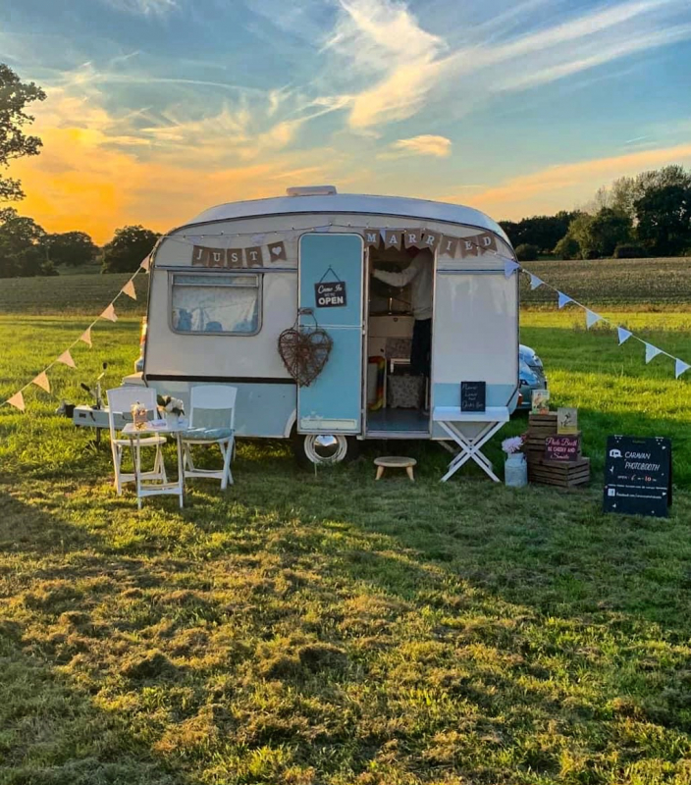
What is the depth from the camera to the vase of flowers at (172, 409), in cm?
649.6
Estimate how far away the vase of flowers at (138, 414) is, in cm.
607.4
